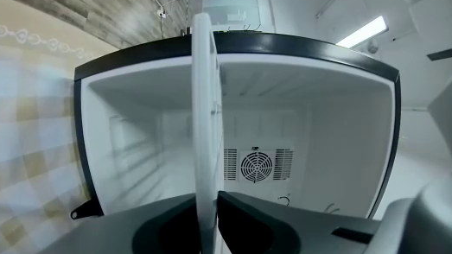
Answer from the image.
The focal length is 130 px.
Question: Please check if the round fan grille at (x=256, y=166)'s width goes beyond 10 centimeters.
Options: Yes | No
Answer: No

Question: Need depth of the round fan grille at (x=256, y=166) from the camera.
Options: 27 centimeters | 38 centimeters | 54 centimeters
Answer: 27 centimeters

